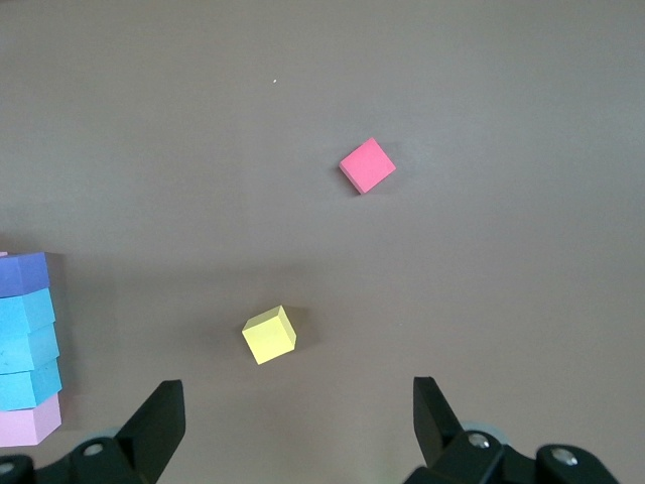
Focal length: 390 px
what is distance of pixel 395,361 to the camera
Pixel 395,361 sits about 66.2 cm away.
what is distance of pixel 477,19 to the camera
Pixel 477,19 sits about 60.1 cm away.
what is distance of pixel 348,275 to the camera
Pixel 348,275 sits about 64.7 cm away.
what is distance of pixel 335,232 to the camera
Pixel 335,232 sits about 63.9 cm away.
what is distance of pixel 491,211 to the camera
Pixel 491,211 sits about 63.3 cm away.
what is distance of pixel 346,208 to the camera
Pixel 346,208 sits about 63.5 cm away.
